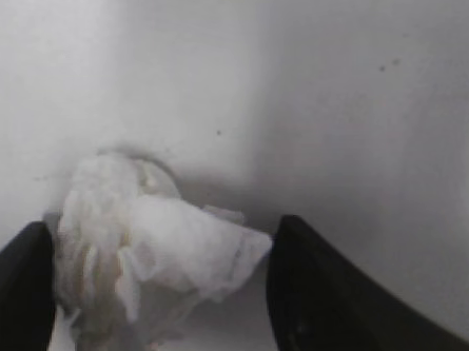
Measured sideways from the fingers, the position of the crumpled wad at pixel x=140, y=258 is 0.5cm left.
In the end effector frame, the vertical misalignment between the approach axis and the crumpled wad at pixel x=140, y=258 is 0.9cm up.
